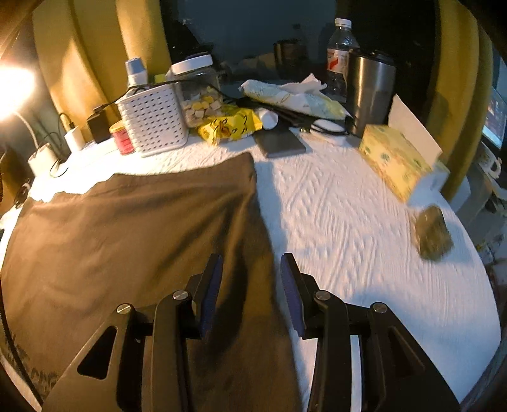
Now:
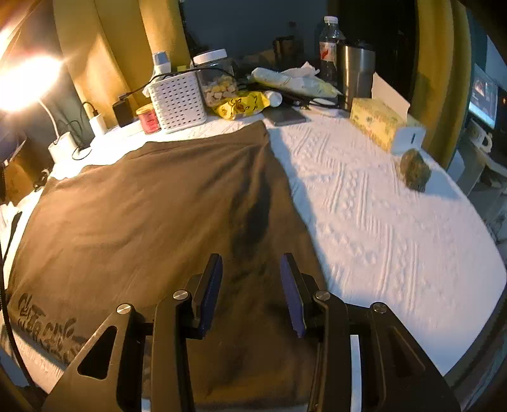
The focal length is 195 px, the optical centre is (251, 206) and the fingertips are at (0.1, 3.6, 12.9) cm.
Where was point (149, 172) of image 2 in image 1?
[114, 216]
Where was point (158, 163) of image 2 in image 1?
[123, 204]
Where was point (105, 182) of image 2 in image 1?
[70, 223]
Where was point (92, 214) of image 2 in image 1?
[59, 261]
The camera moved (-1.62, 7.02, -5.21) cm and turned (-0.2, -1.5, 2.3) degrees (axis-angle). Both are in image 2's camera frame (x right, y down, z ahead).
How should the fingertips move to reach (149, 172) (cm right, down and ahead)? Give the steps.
In image 1: (114, 216)
Lens distortion: too large to triangulate
Depth ≈ 24.1 cm
Right of the camera ≈ -14.2 cm
Down from the camera ≈ -4.7 cm
Offset = (right, down, depth) − fingertips = (-14.2, -4.7, 24.1) − (0.1, 3.6, 12.9) = (-14.3, -8.3, 11.2) cm
Would closing now pinch that exact spot? no
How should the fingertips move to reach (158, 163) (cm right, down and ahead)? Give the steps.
In image 1: (123, 204)
Lens distortion: too large to triangulate
Depth ≈ 24.9 cm
Right of the camera ≈ -13.2 cm
Down from the camera ≈ -6.2 cm
Offset = (right, down, depth) − fingertips = (-13.2, -6.2, 24.9) − (0.1, 3.6, 12.9) = (-13.3, -9.8, 12.0) cm
Would closing now pinch that exact spot? no
